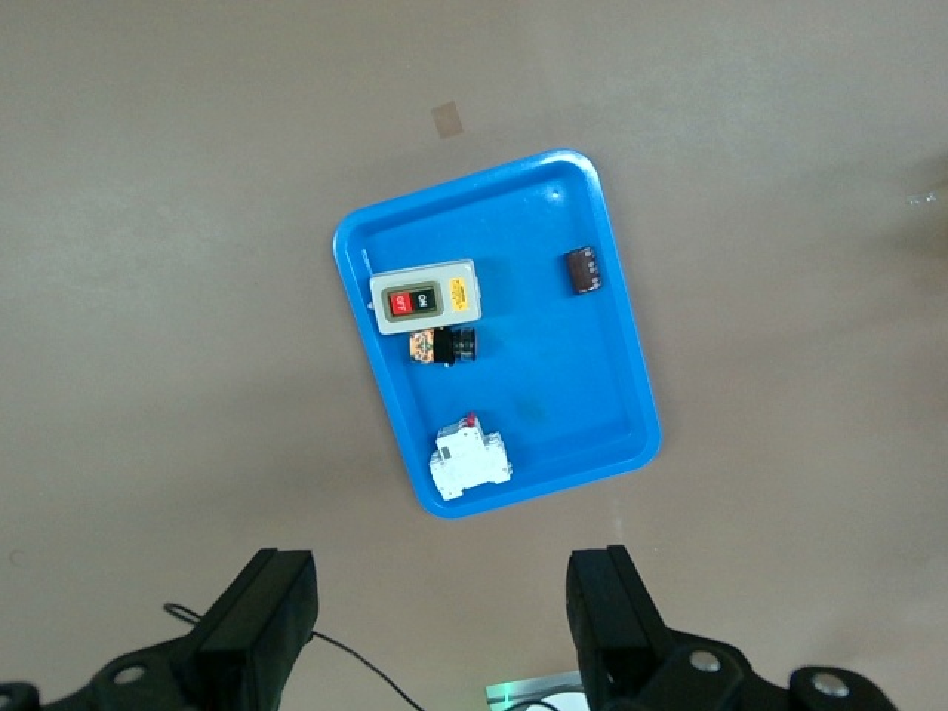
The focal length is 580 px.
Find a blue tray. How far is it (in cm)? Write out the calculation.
Pixel: (557, 378)
Edge pixels: (455, 181), (551, 493)
Apparent size = sqrt((551 - 455)^2 + (493 - 181)^2) = 326 px
Actual size: about 32.8 cm
Depth = focal length * actual size / apparent size = 580 * 32.8 / 326 = 58.4 cm
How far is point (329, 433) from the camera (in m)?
0.619
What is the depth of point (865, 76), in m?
0.542
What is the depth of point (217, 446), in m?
0.622
